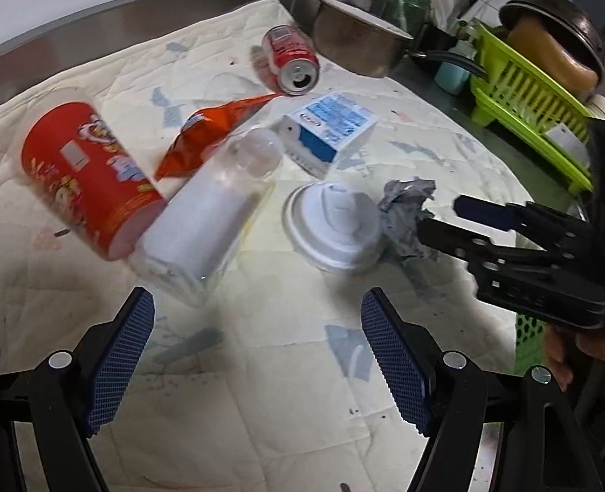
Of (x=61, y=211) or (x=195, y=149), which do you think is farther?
(x=195, y=149)

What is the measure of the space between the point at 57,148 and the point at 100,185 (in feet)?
0.14

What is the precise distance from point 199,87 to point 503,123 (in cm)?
58.0

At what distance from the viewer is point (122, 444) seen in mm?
148

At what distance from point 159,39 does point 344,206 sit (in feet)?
0.95

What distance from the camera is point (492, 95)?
532 millimetres

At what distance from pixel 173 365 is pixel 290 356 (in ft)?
0.25

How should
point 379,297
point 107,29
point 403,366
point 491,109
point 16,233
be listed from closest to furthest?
1. point 403,366
2. point 379,297
3. point 16,233
4. point 107,29
5. point 491,109

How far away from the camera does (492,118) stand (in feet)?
1.85

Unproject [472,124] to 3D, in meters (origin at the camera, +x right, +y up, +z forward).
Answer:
(0.345, 0.225, 0.567)

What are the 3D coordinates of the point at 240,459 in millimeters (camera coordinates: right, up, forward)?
(-32, -130, 168)

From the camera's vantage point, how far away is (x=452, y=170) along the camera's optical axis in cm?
41.3

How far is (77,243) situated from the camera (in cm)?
20.4

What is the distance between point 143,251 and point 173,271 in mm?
23

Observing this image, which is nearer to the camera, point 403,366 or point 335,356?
point 403,366

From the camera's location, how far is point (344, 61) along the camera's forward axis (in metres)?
0.50

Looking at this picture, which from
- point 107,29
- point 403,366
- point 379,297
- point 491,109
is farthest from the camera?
point 491,109

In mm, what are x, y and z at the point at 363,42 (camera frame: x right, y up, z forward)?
(109, 322, 460)

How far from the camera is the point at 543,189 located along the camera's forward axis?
0.52 m

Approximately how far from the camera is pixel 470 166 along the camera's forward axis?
1.430 ft

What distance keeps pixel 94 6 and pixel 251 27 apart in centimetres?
29.8

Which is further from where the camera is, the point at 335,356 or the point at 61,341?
the point at 335,356

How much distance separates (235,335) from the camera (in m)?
0.21
